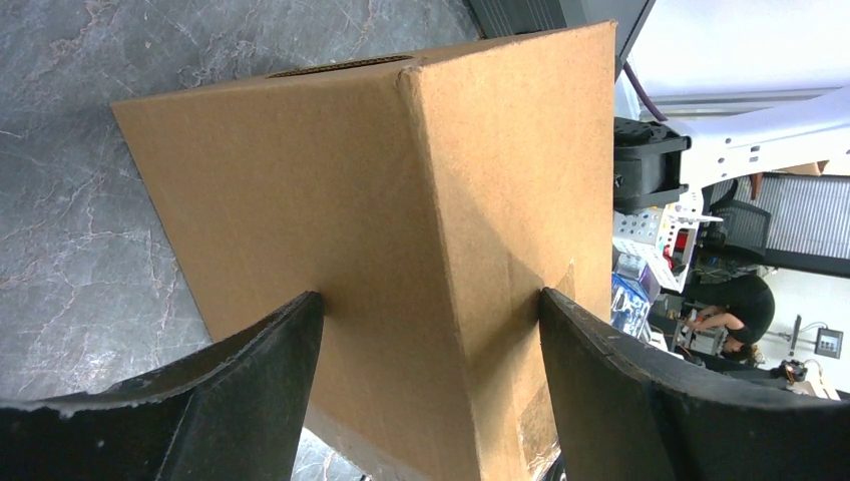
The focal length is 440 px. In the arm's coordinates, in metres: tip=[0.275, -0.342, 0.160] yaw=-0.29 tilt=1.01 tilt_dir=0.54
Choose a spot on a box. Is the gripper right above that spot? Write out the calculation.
Box: at (391, 180)
Going straight down, the gripper lands at: (426, 295)
Offset right in the image ≈ -0.038 m
Offset up in the image ≈ 0.043 m
Image right, in the arm's axes = (cos(yaw), sin(yaw)) = (cos(-0.29), sin(-0.29)) = (0.958, -0.286)
Image up, in the arm's axes = (-sin(yaw), cos(yaw)) = (0.286, 0.958)
Move = offset right * image right + offset up * image up = -0.038 * (0.958, -0.286) + 0.043 * (0.286, 0.958) = (-0.024, 0.052) m
Goal = tip + move = (0.275, -0.342) + (-0.024, 0.052) = (0.251, -0.290) m
Length of the move = sqrt((-0.024)^2 + 0.052^2) = 0.057 m
Lined up (within 0.02 m)? 0.057 >= 0.02, so no
